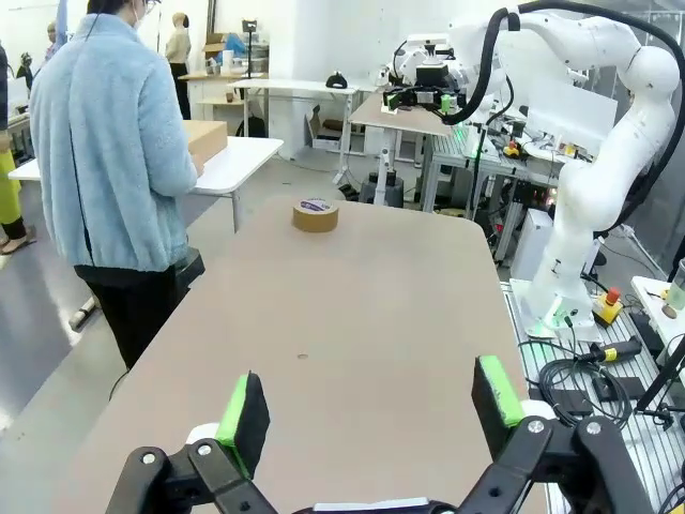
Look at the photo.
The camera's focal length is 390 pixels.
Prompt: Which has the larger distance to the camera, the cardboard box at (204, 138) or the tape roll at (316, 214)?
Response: cardboard box

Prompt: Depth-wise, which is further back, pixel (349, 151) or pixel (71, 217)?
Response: pixel (349, 151)

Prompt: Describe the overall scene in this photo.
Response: This looks like a robotics lab or workshop, seen from above a tan table with a roll of tape near its far end and two black and green gripper fingers in the foreground. A person stands with their back to the camera at a white table on the left, and a large white robot arm is mounted on the right. More tables, equipment and cables fill the background.

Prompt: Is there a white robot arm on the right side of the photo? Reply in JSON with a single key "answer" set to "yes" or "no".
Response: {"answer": "yes"}

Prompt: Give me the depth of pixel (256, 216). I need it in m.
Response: 0.94

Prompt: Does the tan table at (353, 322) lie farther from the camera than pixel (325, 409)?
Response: Yes.

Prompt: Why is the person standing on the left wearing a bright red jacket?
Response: The jacket that person is wearing is light blue and fuzzy, not bright red.

